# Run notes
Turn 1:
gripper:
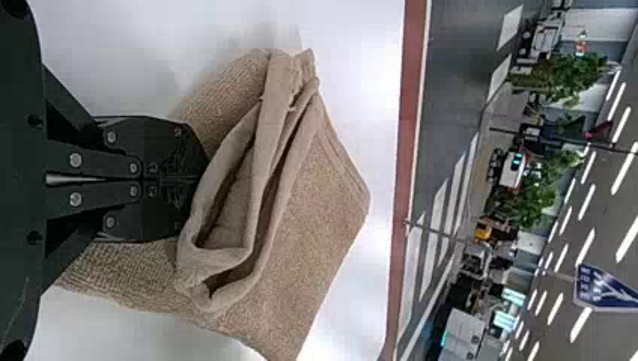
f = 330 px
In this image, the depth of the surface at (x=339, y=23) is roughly 31 cm.
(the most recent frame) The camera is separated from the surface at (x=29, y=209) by 10 cm.
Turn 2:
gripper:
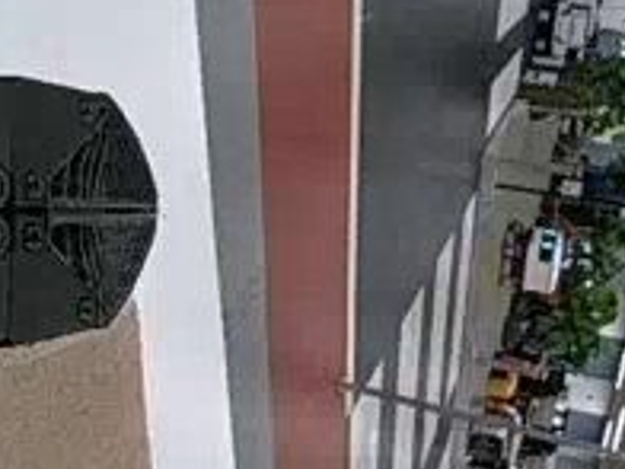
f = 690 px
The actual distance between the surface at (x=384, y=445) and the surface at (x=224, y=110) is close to 318 cm.
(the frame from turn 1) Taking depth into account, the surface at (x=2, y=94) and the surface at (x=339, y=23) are 27 cm apart.
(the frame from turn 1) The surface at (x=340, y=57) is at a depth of 32 cm.
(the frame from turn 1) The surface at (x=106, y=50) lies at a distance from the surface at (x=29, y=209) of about 10 cm.
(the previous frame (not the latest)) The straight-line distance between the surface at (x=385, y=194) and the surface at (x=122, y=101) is 43 cm.
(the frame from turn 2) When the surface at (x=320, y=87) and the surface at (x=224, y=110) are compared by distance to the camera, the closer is the surface at (x=224, y=110).
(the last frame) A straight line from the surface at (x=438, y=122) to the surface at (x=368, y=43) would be 161 cm long.
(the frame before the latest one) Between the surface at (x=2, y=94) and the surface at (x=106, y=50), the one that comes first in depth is the surface at (x=2, y=94).
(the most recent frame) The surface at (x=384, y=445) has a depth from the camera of 473 cm.
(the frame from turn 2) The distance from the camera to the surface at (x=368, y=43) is 328 cm.
